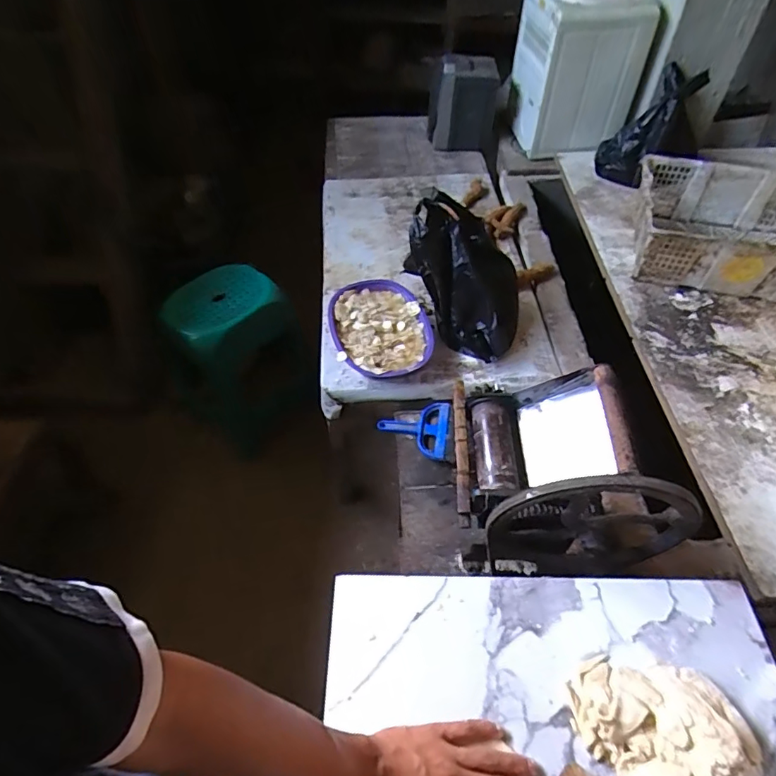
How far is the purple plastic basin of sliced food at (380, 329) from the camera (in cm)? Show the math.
Edge pixels: (329, 329), (432, 329)
Real size ≈ 24.1 cm
Size in the image = 432 - 329 = 103 px
Focal length ≈ 500 px
Depth = focal length * real size / size in the image = 500 * 24.1 / 103 = 117.0 cm
